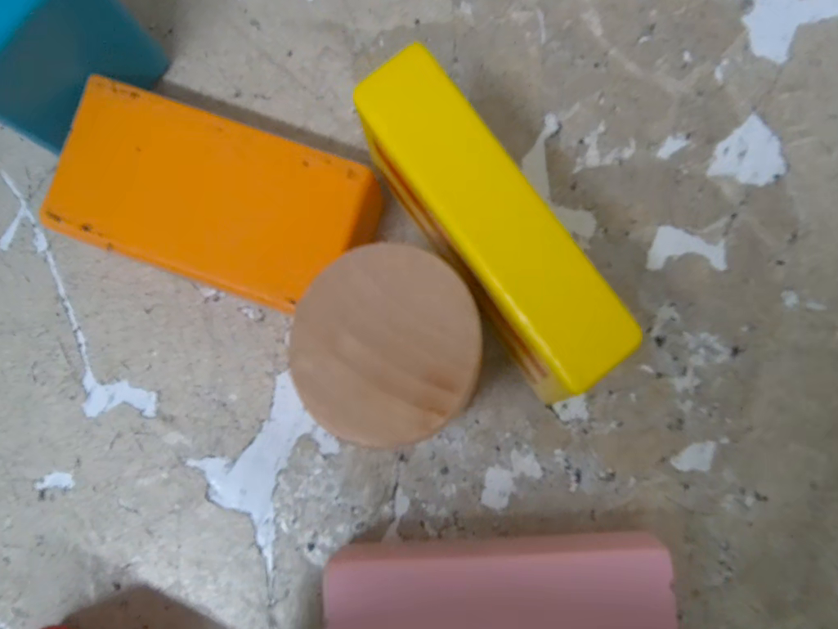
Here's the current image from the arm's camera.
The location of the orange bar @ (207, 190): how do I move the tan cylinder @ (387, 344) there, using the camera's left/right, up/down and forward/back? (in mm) left 36; up 27; forward 17
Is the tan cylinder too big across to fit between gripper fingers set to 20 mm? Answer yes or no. Yes.
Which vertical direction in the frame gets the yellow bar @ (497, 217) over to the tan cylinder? down
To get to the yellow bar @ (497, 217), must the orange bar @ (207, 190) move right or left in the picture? right
